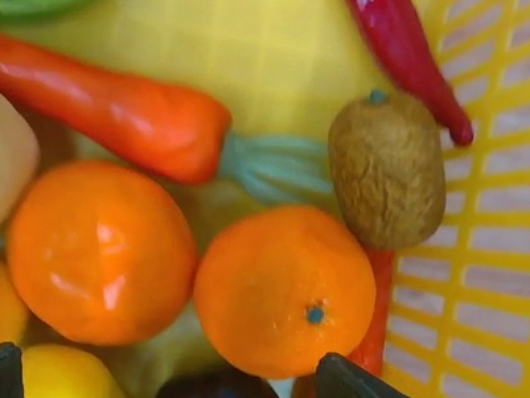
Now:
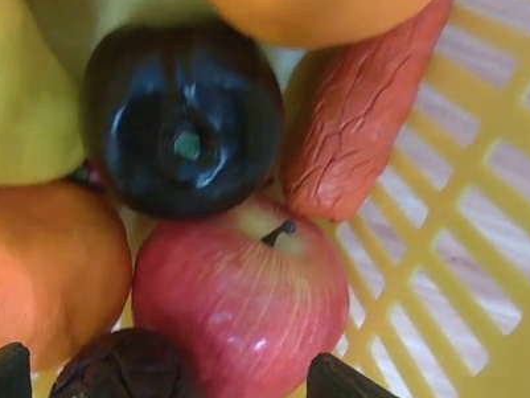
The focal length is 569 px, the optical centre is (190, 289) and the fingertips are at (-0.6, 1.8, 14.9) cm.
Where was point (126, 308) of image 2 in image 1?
out of view
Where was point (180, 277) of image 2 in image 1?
out of view
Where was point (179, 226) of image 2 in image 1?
out of view
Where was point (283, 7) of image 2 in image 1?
[269, 359]
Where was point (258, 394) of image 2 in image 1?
out of view
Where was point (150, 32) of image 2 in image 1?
[190, 380]
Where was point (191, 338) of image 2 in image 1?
out of view
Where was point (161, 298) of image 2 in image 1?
out of view
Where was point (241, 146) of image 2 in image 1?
out of view
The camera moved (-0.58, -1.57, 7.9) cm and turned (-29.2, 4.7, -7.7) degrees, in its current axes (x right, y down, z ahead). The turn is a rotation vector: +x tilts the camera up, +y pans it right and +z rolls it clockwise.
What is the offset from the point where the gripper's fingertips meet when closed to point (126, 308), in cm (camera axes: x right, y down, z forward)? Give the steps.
Match in image 1: out of view, so can't triangulate
Depth ~ 20.8 cm
Right of the camera = (x - centre x) * depth / focal length = (126 - 190) * 20.8 / 569 = -2.3 cm
Down from the camera = (y - centre y) * depth / focal length = (308 - 289) * 20.8 / 569 = 0.7 cm
Offset = (right, down, depth) - fingertips = (-2.3, 0.7, 20.8) - (-0.6, 1.8, 14.9) = (-1.7, -1.1, 5.9) cm
Is that point where the fingertips would close? no
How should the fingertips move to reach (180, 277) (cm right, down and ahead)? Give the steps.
Match in image 1: out of view, so can't triangulate
Depth ~ 17.9 cm
Right of the camera = (x - centre x) * depth / focal length = (180 - 190) * 17.9 / 569 = -0.3 cm
Down from the camera = (y - centre y) * depth / focal length = (277 - 289) * 17.9 / 569 = -0.4 cm
Offset = (right, down, depth) - fingertips = (-0.3, -0.4, 17.9) - (-0.6, 1.8, 14.9) = (0.3, -2.2, 3.0) cm
Is that point where the fingertips would close? no
